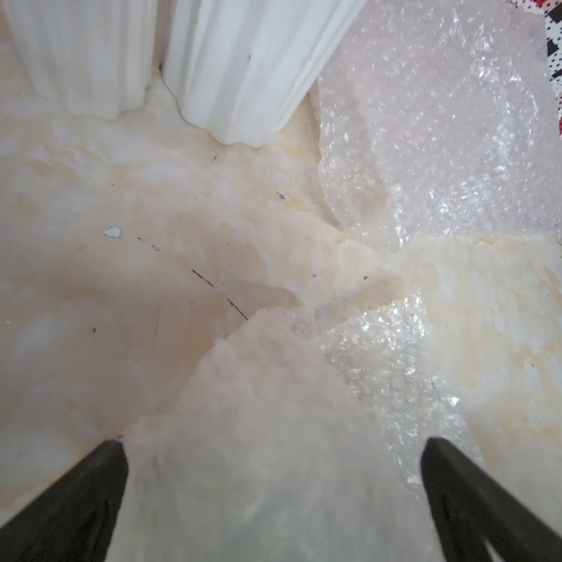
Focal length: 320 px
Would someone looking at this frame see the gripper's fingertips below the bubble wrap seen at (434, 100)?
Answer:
yep
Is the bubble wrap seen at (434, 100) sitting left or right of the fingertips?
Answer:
right
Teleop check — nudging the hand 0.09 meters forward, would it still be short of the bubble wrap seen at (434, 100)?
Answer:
yep
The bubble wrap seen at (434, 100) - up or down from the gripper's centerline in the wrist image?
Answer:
up
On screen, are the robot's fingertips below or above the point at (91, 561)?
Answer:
above
